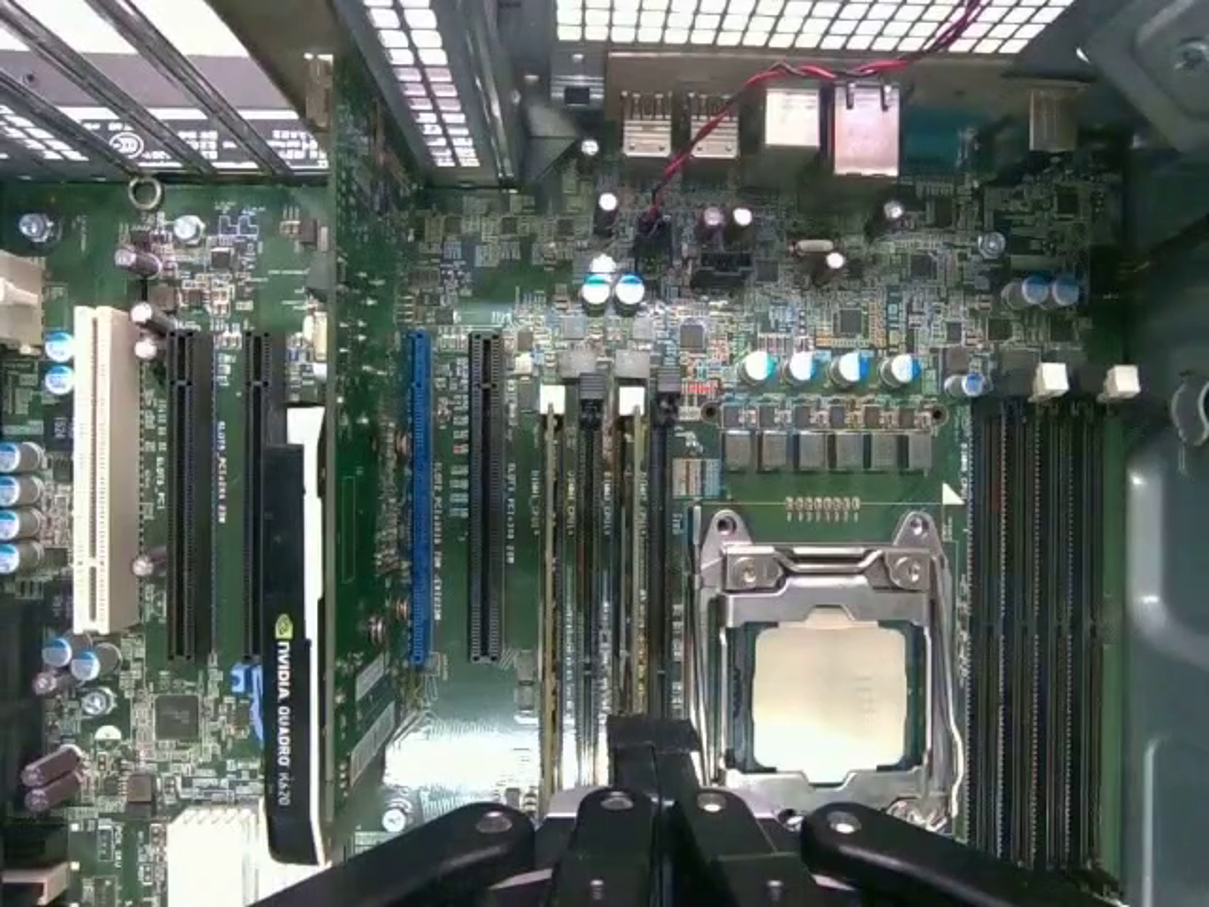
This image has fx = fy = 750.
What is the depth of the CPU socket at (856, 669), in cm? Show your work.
Real size: about 7.6 cm
Opposite edges: (688, 668), (954, 671)
Apparent size = sqrt((954 - 688)^2 + (671 - 668)^2) = 266 px
Depth = focal length * real size / apparent size = 750 * 7.6 / 266 = 21.4 cm
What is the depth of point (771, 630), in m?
0.21
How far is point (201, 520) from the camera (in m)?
0.21
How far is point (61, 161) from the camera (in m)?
0.20
